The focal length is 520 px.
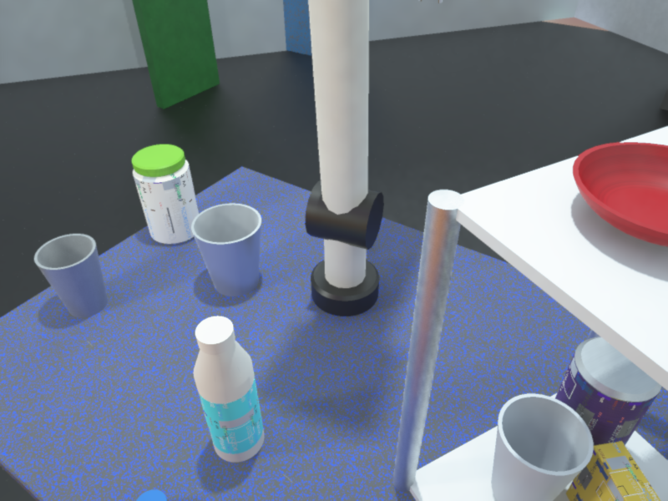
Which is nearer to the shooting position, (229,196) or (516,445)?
(516,445)

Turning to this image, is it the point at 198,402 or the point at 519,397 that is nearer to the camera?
the point at 519,397

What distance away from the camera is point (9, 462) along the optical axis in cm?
49.8

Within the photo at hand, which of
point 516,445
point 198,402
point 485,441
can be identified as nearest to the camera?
point 516,445

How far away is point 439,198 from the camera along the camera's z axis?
0.285 meters

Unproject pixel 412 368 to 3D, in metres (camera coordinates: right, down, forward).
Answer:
(0.056, 0.084, 0.365)

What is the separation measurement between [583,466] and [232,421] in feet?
0.933

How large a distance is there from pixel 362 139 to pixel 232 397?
0.889 feet

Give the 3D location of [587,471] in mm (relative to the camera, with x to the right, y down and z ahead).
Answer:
(208, 181, 423)

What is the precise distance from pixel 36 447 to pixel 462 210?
1.585ft

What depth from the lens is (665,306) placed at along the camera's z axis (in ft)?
0.718

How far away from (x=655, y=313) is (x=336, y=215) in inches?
14.92

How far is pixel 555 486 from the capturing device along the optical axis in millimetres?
396

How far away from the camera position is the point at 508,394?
0.553 meters

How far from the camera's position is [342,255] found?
602 mm

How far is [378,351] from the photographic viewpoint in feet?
1.969

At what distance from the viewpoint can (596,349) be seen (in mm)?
434

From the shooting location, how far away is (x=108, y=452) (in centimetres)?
50.5

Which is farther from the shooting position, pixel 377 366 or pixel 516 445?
pixel 377 366

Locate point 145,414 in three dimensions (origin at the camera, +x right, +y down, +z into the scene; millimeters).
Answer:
(-196, 171, 538)

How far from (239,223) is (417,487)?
385 mm

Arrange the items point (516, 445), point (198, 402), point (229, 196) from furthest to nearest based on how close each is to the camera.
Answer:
point (229, 196)
point (198, 402)
point (516, 445)

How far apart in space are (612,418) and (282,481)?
11.46 inches
